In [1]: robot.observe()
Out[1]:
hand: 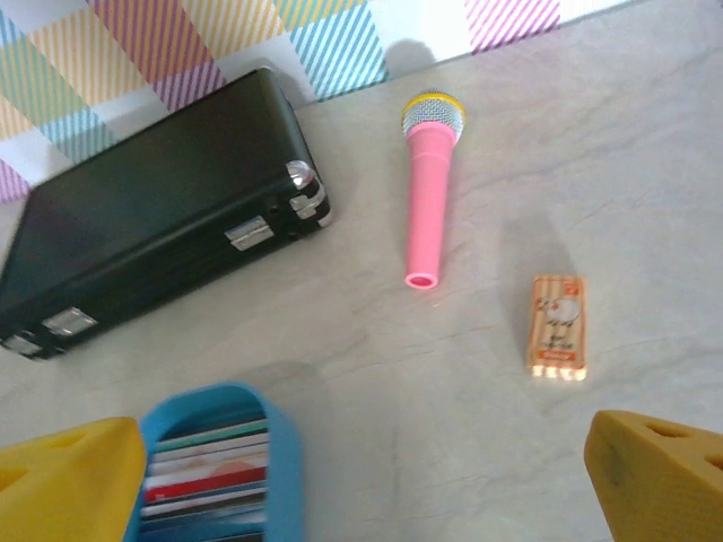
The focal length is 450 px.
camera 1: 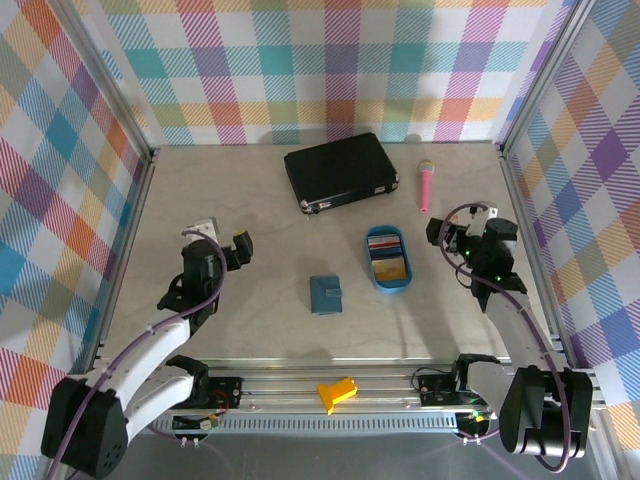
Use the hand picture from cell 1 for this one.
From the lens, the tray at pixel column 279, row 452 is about 0.24 metres away.
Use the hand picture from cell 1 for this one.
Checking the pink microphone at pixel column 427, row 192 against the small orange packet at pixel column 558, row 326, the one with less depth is the small orange packet.
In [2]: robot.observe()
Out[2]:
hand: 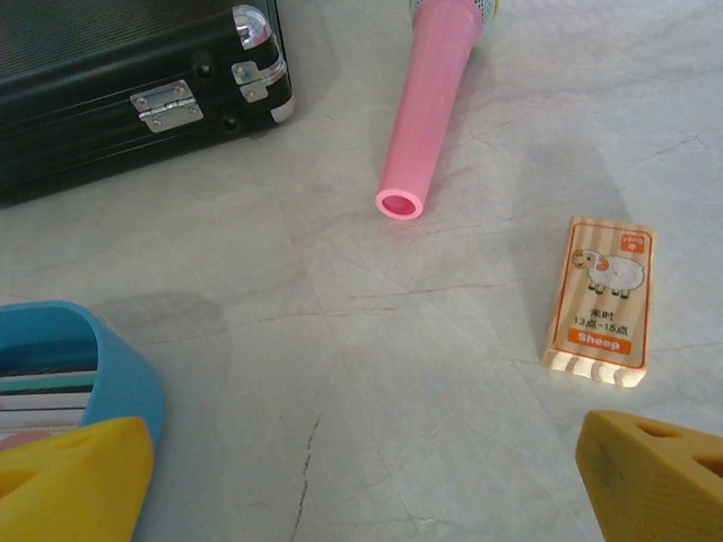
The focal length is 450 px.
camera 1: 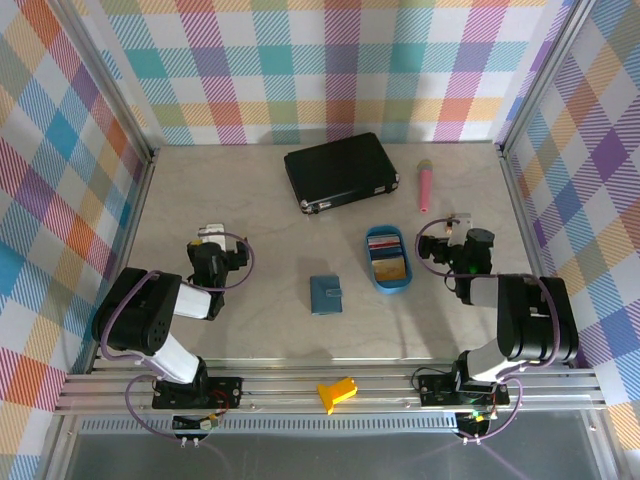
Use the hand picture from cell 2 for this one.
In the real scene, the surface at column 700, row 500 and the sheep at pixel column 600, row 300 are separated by 0.10 metres, point to point.
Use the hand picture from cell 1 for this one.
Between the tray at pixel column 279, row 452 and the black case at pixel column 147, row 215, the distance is 0.23 metres.
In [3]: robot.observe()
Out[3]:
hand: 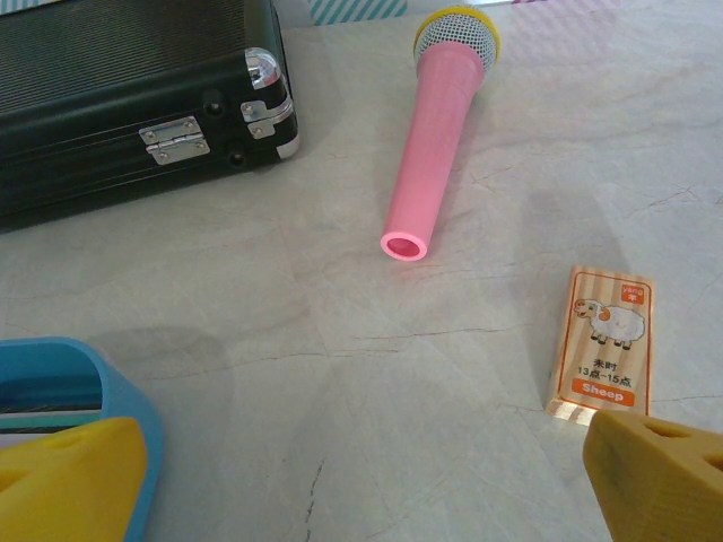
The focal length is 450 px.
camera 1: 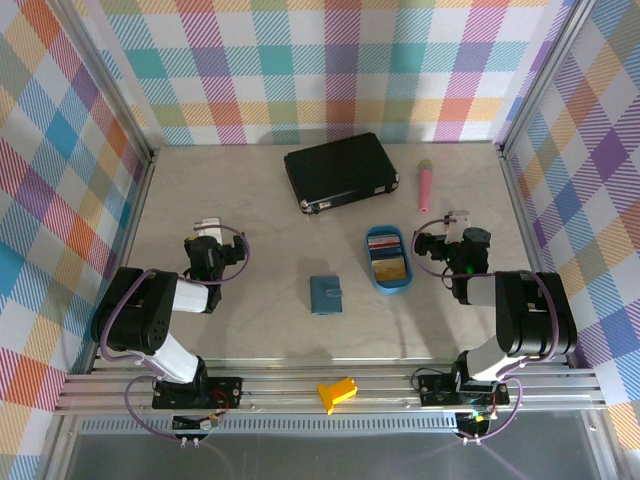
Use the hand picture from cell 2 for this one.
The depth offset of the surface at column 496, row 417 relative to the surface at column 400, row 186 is -0.04 metres.
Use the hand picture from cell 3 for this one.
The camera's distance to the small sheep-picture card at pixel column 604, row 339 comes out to 0.16 metres.
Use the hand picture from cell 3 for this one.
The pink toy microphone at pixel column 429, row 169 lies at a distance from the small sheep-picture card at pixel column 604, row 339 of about 0.11 metres.
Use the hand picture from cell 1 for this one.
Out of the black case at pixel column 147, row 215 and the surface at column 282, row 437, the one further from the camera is the black case at pixel column 147, row 215.
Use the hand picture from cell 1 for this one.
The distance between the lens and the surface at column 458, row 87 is 0.43 metres.
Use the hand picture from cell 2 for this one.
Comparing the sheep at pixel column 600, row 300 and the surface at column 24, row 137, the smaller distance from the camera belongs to the sheep at pixel column 600, row 300.
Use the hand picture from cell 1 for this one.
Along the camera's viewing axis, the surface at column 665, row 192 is 0.29 metres out.
